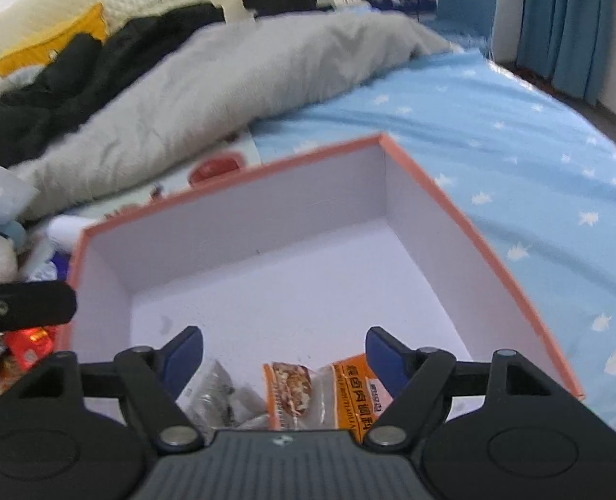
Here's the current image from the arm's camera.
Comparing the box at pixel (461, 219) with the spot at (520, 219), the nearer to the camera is the box at pixel (461, 219).
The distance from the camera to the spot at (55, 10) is 1085 mm.
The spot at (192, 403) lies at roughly 258 mm from the camera.
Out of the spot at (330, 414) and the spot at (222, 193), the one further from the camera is the spot at (222, 193).
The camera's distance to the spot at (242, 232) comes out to 379 mm.
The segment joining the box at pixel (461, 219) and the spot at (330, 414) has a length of 177 mm.
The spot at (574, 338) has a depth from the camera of 280 mm.
